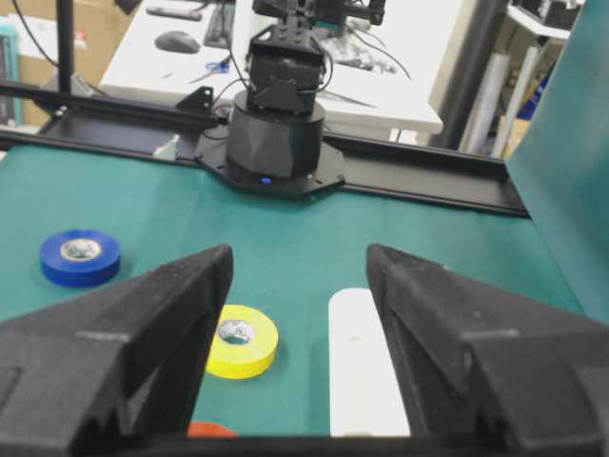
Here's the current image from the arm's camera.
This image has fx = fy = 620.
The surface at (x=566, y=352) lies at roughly 8 cm from the camera.
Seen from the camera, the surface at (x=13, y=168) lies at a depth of 74 cm.
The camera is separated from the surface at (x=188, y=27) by 151 cm.
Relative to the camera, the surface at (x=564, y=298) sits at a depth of 71 cm.
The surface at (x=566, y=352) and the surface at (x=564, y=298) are 68 cm apart.
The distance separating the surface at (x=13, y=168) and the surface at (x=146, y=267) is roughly 25 cm.
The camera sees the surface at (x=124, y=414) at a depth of 9 cm.
